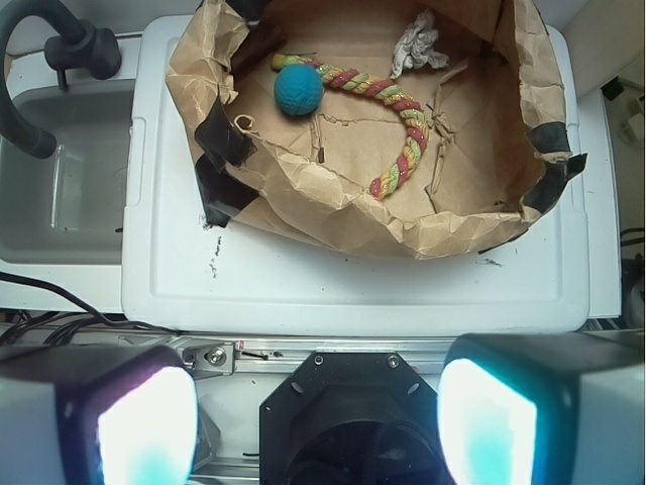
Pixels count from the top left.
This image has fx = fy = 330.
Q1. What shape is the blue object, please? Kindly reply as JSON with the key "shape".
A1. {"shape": "round"}

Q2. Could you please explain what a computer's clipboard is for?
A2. A clipboard temporarily holds copied or cut content so that it can be pasted elsewhere.

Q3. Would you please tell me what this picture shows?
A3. The picture shows a gripper's view from above of a crumpled paper container holding a twisted rope, a ball and a crumpled white scrap, with a sink and dark faucet to the left.

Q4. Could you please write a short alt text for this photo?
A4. An open brown paper bag with a few items inside, seen from above on a white surface beside a grey sink.

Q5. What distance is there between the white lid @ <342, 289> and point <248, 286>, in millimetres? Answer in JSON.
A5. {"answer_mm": 81}

